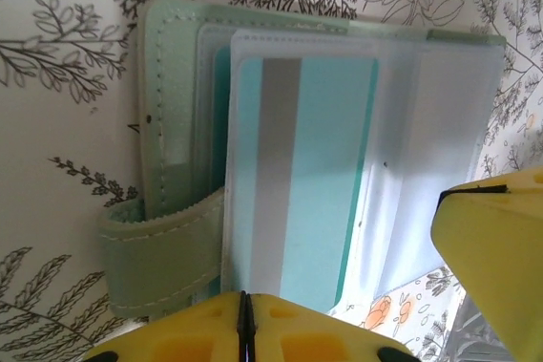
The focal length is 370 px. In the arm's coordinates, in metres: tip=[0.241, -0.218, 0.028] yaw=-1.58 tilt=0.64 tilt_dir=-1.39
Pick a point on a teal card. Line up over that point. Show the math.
Teal card: pixel (313, 173)
Spot straight below the gripper: (215, 280)
Gap right in the picture: about 0.026 m
Gap up in the picture: about 0.029 m
Picture right, in the arm's axes = (cos(yaw), sin(yaw)) = (cos(-1.58), sin(-1.58)) = (-0.009, -1.000)
Picture up, in the arm's axes = (-sin(yaw), cos(yaw)) = (1.000, -0.009)
Move = gap right * picture right + gap up * picture up = 0.026 * (-0.009, -1.000) + 0.029 * (1.000, -0.009) = (0.029, -0.026) m
New position = tip + move = (0.241, -0.218) + (0.029, -0.026) = (0.270, -0.244) m
Length of the move = sqrt(0.029^2 + (-0.026)^2) = 0.039 m
Lined up to begin with (within 0.02 m)? 0.039 >= 0.02, so no
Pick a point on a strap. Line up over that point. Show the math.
Strap: pixel (161, 264)
Spot straight below the gripper: (215, 280)
Gap right in the picture: about -0.020 m
Gap up in the picture: about 0.020 m
Picture right, in the arm's axes = (cos(yaw), sin(yaw)) = (cos(-1.58), sin(-1.58)) = (-0.009, -1.000)
Picture up, in the arm's axes = (-sin(yaw), cos(yaw)) = (1.000, -0.009)
Move = gap right * picture right + gap up * picture up = -0.020 * (-0.009, -1.000) + 0.020 * (1.000, -0.009) = (0.020, 0.020) m
New position = tip + move = (0.241, -0.218) + (0.020, 0.020) = (0.261, -0.198) m
Length of the move = sqrt(0.020^2 + 0.020^2) = 0.028 m
Lined up to begin with (within 0.02 m)? 0.028 >= 0.02, so no
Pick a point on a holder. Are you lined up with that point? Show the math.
Holder: pixel (171, 134)
Spot straight below the gripper: (215, 280)
Gap right in the picture: about -0.011 m
Gap up in the picture: about 0.045 m
Picture right, in the arm's axes = (cos(yaw), sin(yaw)) = (cos(-1.58), sin(-1.58)) = (-0.009, -1.000)
Picture up, in the arm's axes = (-sin(yaw), cos(yaw)) = (1.000, -0.009)
Move = gap right * picture right + gap up * picture up = -0.011 * (-0.009, -1.000) + 0.045 * (1.000, -0.009) = (0.045, 0.011) m
New position = tip + move = (0.241, -0.218) + (0.045, 0.011) = (0.286, -0.207) m
Length of the move = sqrt(0.045^2 + 0.011^2) = 0.046 m
Lined up (within 0.02 m)? 0.046 >= 0.02, so no
